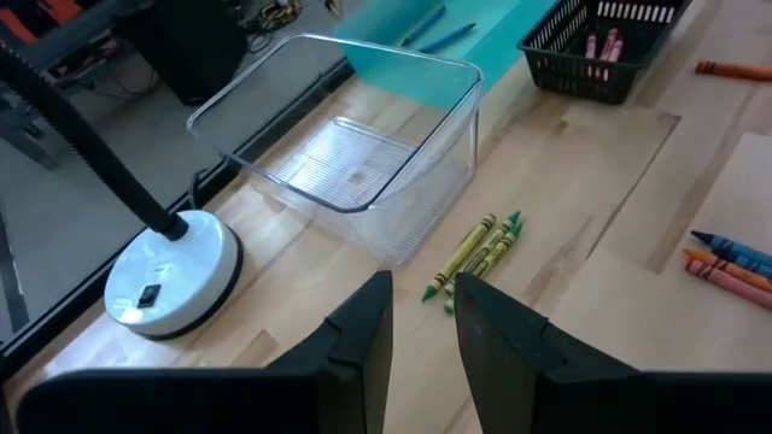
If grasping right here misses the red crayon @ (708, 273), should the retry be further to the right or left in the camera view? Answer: right
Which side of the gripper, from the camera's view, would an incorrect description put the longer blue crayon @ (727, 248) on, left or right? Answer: left
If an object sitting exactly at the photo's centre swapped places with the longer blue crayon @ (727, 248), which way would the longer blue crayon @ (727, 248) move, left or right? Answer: left
